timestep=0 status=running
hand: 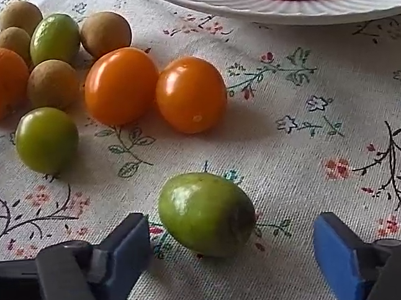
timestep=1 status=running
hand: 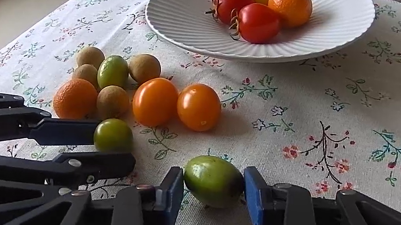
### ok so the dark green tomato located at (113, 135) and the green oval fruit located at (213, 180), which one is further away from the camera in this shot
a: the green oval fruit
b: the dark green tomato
b

